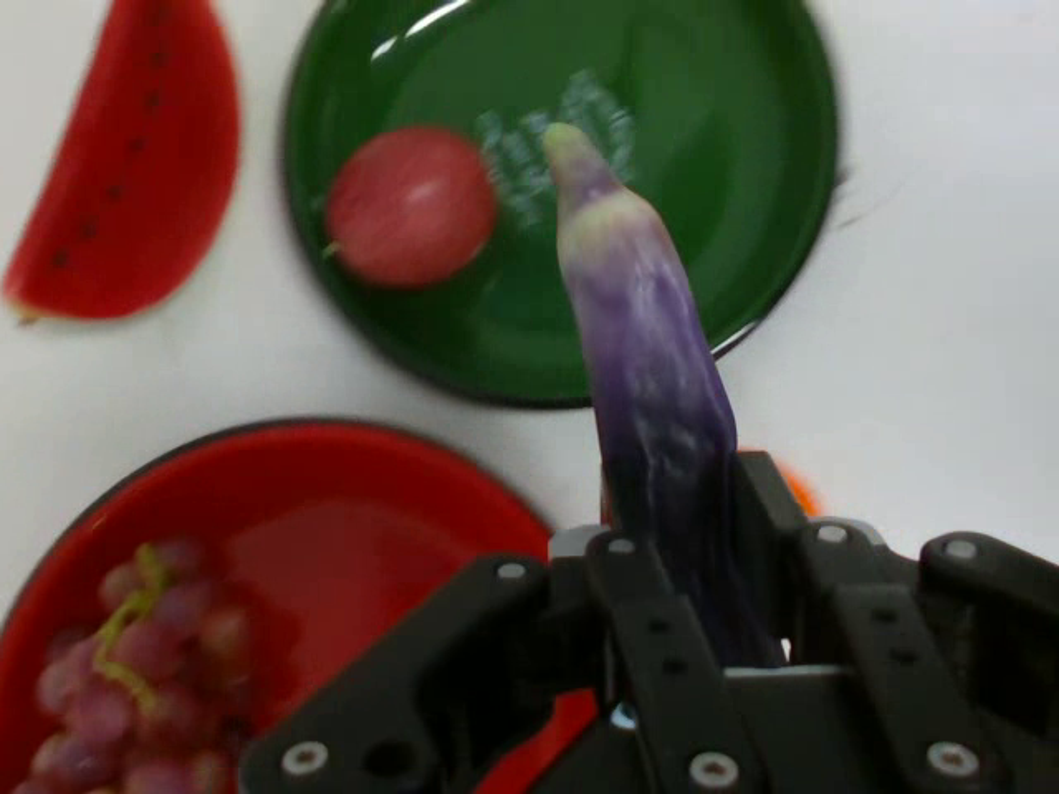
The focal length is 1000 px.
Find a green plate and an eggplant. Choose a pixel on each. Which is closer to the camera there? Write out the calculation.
Green plate: pixel (728, 199), depth ≈ 41.1 cm
Eggplant: pixel (649, 381), depth ≈ 18.9 cm
Depths: 18.9 < 41.1
Closer: eggplant
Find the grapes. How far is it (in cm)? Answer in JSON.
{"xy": [141, 693], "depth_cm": 34.1}
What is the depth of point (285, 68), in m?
0.45
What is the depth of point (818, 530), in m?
0.15
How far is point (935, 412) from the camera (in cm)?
39.9
